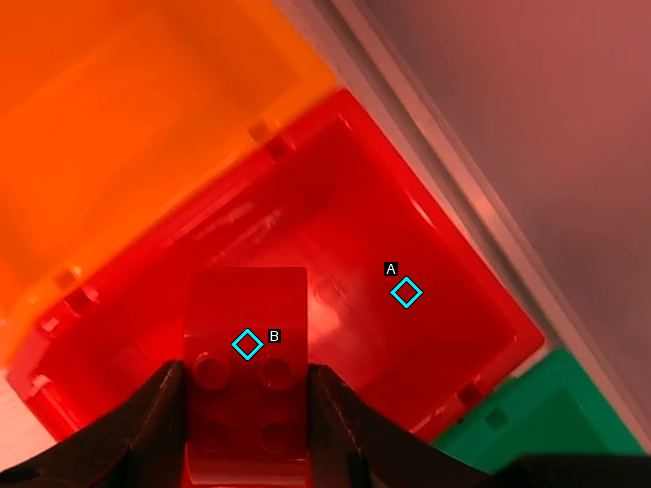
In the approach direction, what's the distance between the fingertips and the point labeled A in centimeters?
around 8.7 cm
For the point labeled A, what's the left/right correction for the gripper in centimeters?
right 7.4 cm
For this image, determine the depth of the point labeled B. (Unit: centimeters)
around 13.3 cm
